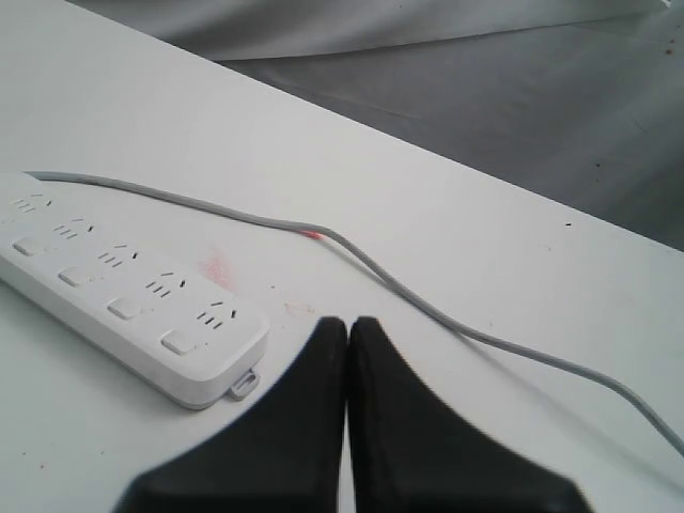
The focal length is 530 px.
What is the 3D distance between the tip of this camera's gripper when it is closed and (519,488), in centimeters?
6.9

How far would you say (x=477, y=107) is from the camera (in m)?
1.158

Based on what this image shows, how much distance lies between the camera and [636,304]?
0.506 metres

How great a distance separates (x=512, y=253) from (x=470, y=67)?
0.707 m

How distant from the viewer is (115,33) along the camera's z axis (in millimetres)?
789

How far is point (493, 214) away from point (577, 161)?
25.74 inches

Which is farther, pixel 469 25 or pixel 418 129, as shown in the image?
pixel 418 129

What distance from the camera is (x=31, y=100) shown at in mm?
558

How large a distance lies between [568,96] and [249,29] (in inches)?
28.57

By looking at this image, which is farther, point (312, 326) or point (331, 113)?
point (331, 113)

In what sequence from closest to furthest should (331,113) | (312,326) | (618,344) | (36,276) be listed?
(36,276) → (312,326) → (618,344) → (331,113)

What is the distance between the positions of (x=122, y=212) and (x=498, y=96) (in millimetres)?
910

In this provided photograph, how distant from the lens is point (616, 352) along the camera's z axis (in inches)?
17.31

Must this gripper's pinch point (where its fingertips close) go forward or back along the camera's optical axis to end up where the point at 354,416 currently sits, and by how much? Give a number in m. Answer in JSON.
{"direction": "back", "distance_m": 0.021}

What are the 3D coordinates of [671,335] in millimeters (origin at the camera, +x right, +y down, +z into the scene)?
(298, 91, 478)

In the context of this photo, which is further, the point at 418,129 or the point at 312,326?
the point at 418,129

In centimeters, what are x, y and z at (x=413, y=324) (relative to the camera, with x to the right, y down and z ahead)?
(5.6, 7.0, 40.8)

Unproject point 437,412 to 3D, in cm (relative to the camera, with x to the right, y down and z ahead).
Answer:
(1.4, 2.6, 7.7)

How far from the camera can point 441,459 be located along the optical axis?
6.2cm

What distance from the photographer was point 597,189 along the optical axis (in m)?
1.145

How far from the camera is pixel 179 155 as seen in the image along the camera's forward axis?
0.536 m

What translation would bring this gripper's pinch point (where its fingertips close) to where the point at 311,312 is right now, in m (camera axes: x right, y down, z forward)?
(-0.023, 0.025, 0.272)

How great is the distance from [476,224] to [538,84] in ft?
2.179

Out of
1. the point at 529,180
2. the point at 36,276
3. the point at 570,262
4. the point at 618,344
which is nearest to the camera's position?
the point at 36,276

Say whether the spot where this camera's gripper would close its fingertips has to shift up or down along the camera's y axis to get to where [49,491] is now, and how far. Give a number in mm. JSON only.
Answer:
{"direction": "down", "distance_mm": 88}

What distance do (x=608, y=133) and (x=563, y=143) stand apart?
0.282 feet

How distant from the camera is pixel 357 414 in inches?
3.73
